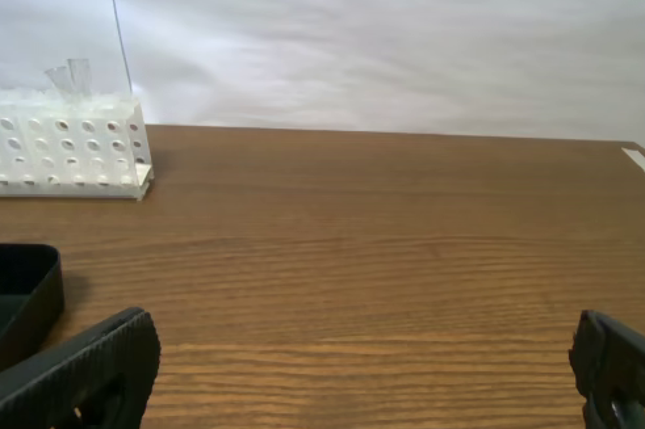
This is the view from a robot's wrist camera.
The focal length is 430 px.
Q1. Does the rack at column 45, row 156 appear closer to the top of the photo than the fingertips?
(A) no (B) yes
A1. (B) yes

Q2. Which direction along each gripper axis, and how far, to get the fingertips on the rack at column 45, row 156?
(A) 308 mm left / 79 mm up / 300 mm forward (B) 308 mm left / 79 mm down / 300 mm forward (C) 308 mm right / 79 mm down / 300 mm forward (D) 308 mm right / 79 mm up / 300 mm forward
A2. (B) 308 mm left / 79 mm down / 300 mm forward

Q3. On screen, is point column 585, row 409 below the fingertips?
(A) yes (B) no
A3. (A) yes

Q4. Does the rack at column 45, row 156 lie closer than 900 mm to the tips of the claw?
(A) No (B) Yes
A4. (B) Yes

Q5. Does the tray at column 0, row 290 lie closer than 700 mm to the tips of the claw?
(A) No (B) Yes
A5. (B) Yes

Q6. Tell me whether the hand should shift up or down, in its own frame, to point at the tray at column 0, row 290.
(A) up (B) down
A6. (B) down

